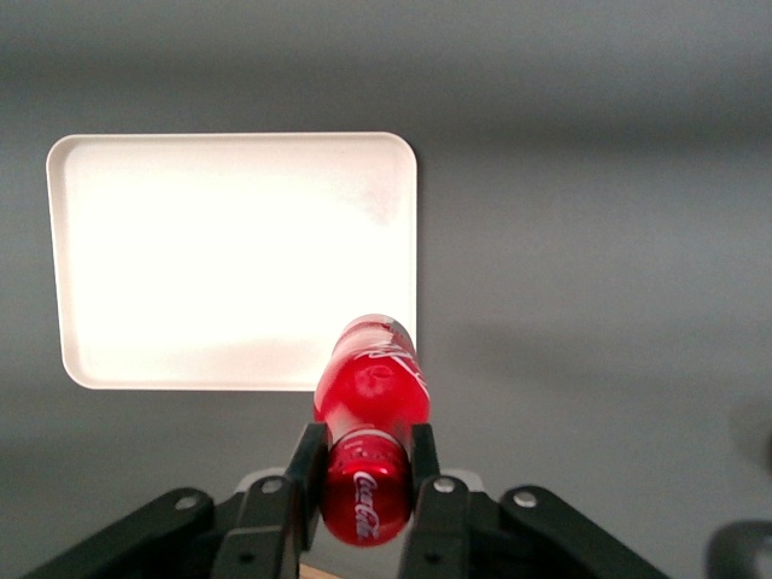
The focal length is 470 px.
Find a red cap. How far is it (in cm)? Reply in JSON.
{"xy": [366, 499], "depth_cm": 12.8}
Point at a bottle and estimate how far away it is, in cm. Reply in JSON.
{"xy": [370, 397], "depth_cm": 17.5}
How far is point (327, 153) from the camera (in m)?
0.473
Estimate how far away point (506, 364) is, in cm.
50.0
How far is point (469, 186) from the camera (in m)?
0.477
